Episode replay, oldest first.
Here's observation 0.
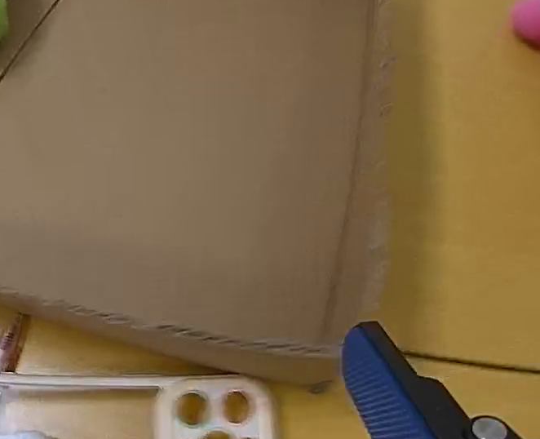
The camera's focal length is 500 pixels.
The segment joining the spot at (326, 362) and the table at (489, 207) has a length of 0.175 m.
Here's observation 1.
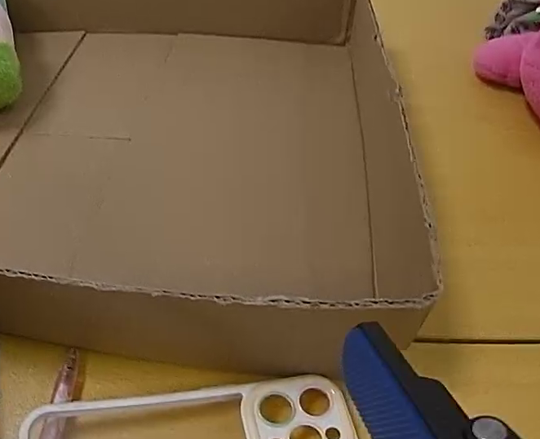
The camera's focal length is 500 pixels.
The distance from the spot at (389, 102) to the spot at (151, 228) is 0.159 m.
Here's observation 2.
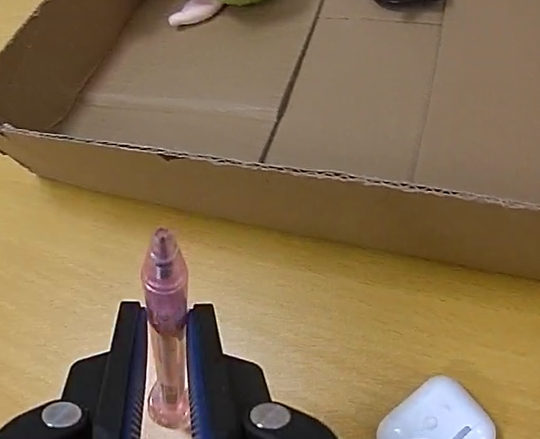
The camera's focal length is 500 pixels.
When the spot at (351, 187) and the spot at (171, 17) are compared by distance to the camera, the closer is the spot at (351, 187).
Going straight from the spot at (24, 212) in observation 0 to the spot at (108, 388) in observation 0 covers 0.117 m.
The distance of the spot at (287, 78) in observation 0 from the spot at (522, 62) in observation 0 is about 0.208 m.
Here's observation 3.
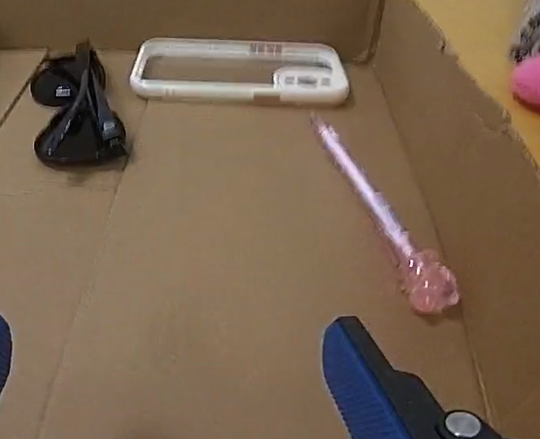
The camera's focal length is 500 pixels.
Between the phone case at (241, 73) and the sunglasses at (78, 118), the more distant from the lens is the phone case.
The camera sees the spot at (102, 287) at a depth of 0.204 m.
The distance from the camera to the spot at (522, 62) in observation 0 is 0.366 m.
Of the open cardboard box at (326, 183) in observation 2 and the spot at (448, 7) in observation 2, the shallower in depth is the open cardboard box at (326, 183) in observation 2.
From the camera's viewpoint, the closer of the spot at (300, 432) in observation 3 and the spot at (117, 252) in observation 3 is the spot at (300, 432) in observation 3.
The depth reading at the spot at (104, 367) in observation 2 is 0.087 m.
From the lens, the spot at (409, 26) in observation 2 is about 0.316 m away.
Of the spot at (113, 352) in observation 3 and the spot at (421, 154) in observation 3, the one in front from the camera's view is the spot at (113, 352) in observation 3.
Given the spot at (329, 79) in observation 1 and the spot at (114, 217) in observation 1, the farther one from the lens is the spot at (329, 79) in observation 1.
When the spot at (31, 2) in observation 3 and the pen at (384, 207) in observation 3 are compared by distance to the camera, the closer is the pen at (384, 207) in observation 3.
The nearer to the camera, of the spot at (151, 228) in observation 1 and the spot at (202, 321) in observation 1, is the spot at (202, 321) in observation 1.
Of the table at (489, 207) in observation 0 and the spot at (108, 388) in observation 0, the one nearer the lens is the spot at (108, 388) in observation 0.
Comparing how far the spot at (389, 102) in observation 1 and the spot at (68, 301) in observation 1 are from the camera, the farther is the spot at (389, 102) in observation 1.
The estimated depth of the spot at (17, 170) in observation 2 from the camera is 0.353 m.
